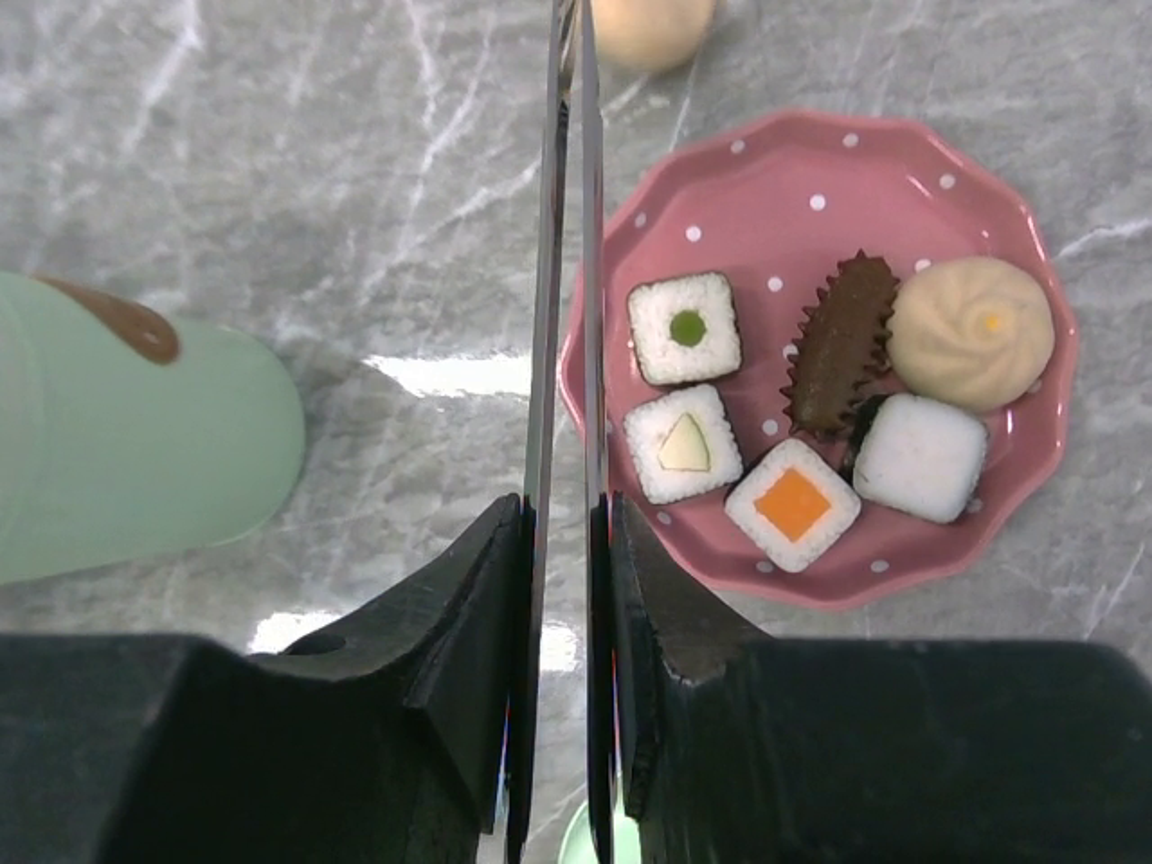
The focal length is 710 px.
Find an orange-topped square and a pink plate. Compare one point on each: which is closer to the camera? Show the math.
Orange-topped square: pixel (794, 504), depth ≈ 26.7 cm
Pink plate: pixel (778, 198), depth ≈ 29.4 cm
Depths: 26.7 < 29.4
Closer: orange-topped square
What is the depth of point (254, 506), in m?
0.32
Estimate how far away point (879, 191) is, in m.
0.29
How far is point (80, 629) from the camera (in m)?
0.35
